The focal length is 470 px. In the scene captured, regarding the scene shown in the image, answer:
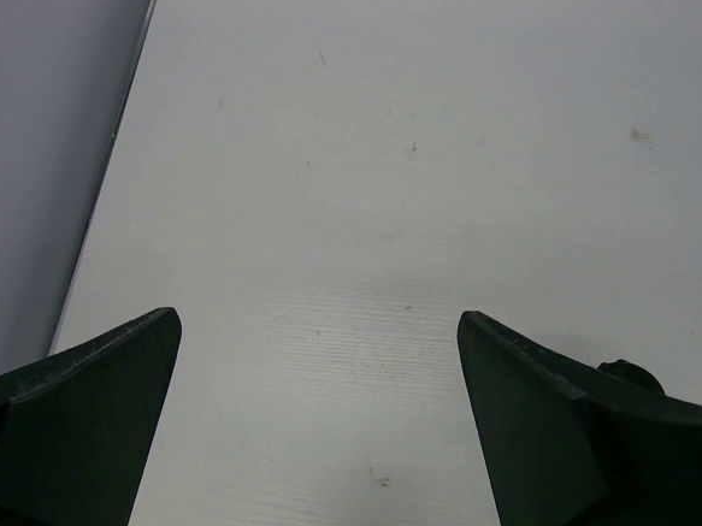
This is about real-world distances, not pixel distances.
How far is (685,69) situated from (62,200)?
1.915ft

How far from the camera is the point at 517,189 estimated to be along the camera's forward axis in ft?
1.314

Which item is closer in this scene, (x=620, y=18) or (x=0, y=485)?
(x=0, y=485)

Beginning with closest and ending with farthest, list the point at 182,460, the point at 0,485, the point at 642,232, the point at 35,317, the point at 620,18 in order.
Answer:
the point at 0,485
the point at 182,460
the point at 642,232
the point at 35,317
the point at 620,18

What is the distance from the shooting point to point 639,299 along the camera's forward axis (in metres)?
0.365

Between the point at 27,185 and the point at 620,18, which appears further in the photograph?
the point at 620,18

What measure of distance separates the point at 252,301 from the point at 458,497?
0.704 feet

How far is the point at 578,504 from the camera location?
0.078m

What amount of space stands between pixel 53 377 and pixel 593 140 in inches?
17.19

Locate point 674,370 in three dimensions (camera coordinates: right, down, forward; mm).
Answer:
(237, 78, 348)

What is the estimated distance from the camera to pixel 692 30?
17.11 inches

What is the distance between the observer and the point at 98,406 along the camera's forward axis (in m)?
0.097

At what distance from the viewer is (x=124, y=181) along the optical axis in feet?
1.424

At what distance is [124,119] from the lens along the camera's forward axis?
456 mm

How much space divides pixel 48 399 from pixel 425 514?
1.025ft

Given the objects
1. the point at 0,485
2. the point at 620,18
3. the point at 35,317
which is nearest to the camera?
the point at 0,485

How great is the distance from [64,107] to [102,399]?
43.3 cm

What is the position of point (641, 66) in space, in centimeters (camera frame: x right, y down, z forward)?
(26.1, -17.6, 42.7)

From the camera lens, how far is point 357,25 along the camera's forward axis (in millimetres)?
468

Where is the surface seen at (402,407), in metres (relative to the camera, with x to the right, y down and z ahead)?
(0.039, 0.109, 0.354)

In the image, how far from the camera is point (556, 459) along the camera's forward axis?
8.5cm

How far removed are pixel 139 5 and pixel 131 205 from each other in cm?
25.4
